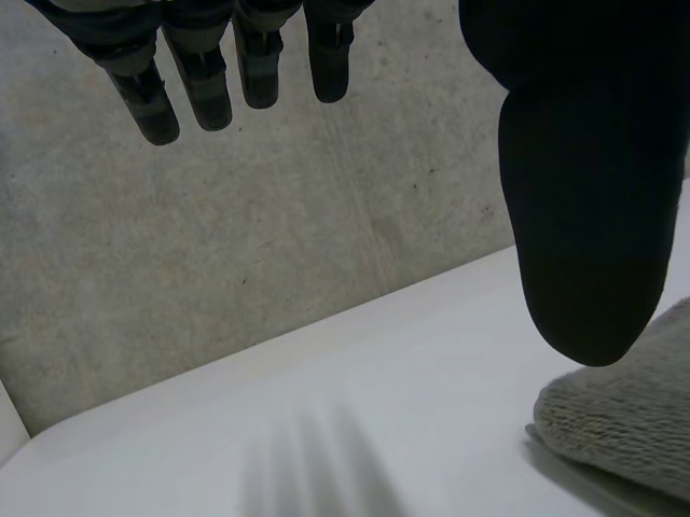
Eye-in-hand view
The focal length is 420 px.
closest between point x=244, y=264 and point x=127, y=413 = point x=127, y=413
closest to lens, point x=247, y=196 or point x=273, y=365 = point x=273, y=365
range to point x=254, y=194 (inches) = 25.2
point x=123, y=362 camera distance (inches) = 24.6
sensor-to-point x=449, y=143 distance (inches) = 27.4
